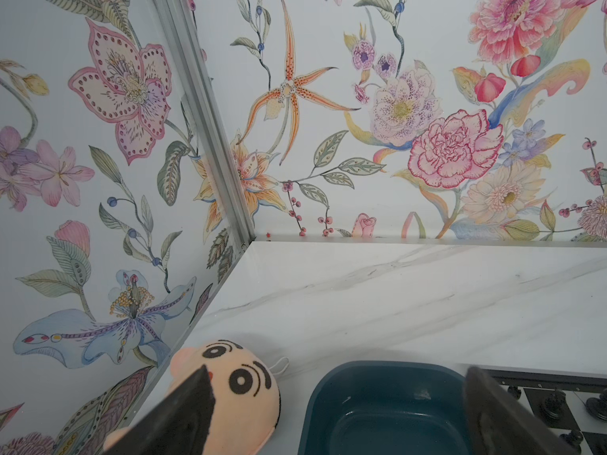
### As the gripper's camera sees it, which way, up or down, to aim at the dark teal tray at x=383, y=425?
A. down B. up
A

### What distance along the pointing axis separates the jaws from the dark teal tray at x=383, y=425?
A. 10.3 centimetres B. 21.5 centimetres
A

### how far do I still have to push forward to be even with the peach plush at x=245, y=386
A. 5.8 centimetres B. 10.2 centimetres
B

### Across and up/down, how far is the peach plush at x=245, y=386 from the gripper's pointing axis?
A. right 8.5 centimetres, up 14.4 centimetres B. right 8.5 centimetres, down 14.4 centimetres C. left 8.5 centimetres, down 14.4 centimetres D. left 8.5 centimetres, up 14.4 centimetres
C

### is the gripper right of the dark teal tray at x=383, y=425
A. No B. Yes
A

